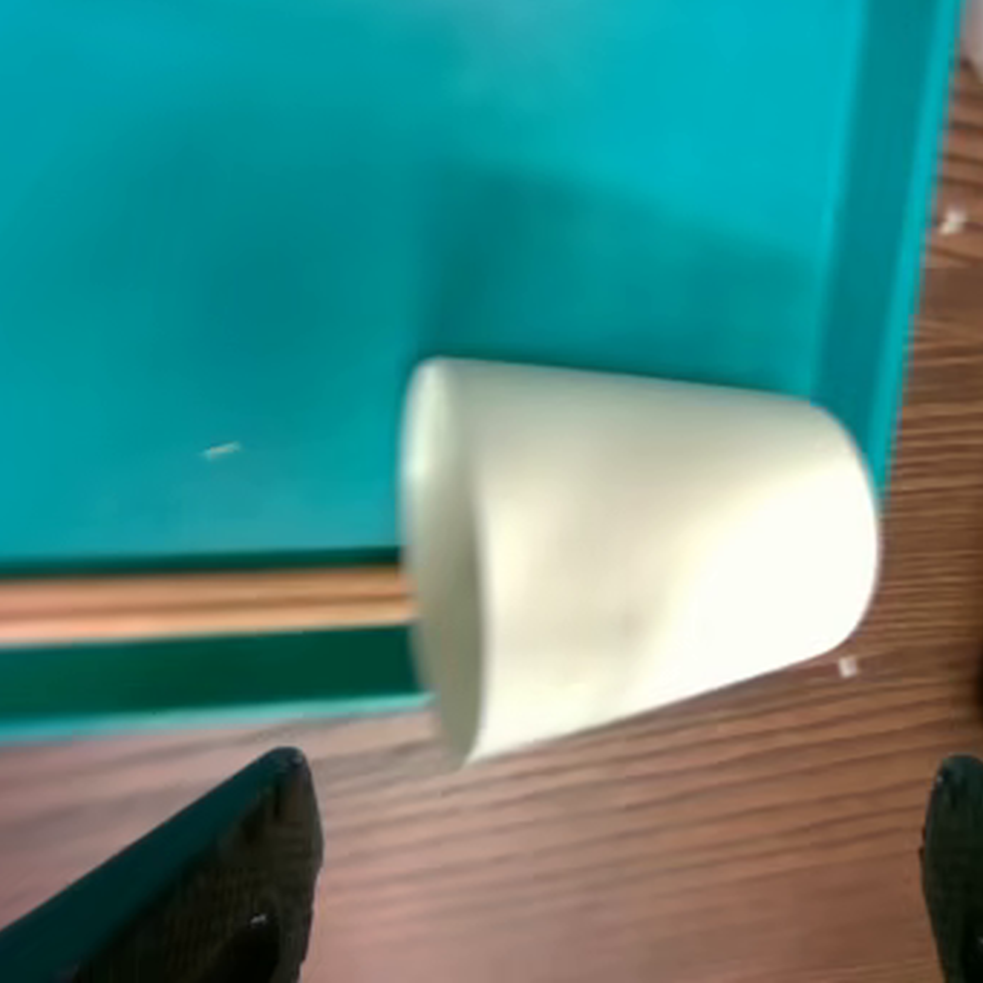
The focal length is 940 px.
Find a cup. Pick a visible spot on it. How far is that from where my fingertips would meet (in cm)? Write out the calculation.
Where the fingertips would meet: at (616, 803), depth ~ 9.5 cm
Cup: at (641, 526), depth ~ 16.5 cm
Forward = object depth - fingertip depth = 16.5 - 9.5 = 7.0 cm
Right of the fingertips ~ 0.4 cm
Down from the fingertips ~ -2.3 cm
Total distance = sqrt(forward**2 + right**2 + down**2) = sqrt(7.0**2 + 0.4**2 + (-2.3)**2) = 7.4 cm
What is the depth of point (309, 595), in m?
0.217
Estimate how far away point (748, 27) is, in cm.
20.0
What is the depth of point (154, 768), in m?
0.230
